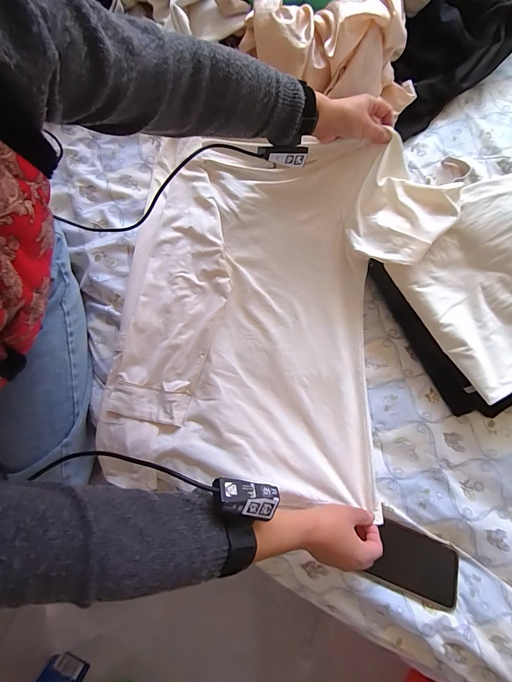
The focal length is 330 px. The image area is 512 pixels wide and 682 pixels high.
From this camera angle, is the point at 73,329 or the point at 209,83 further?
the point at 73,329

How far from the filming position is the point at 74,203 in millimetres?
557

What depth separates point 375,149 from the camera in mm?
506

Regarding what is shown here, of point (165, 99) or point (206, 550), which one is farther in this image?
point (206, 550)

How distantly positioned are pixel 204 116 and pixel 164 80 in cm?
8.4

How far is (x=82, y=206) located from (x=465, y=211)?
63.2 centimetres

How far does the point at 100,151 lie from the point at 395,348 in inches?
25.10

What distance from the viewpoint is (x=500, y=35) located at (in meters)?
0.592

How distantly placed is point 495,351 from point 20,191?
0.603m

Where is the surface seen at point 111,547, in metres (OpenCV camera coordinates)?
(-0.124, 0.174, 0.288)

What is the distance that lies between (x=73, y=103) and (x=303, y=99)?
29.0cm

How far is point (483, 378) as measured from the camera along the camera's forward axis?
1.618 ft

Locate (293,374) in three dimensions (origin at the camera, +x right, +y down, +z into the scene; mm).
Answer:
(59, 52, 548)

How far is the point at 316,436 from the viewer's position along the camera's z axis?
54.0cm

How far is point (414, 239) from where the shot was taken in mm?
486

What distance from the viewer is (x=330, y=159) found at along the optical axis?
521 millimetres

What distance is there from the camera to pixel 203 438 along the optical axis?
0.513 m

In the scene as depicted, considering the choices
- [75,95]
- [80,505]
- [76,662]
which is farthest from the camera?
[76,662]

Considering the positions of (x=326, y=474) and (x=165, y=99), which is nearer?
(x=165, y=99)

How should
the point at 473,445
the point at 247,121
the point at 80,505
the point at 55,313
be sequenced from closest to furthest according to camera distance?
the point at 80,505 < the point at 247,121 < the point at 55,313 < the point at 473,445

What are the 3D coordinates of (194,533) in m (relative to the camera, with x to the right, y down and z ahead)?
(-0.062, 0.188, 0.337)

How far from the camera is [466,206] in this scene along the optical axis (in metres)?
0.505

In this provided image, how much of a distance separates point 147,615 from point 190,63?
4.819ft
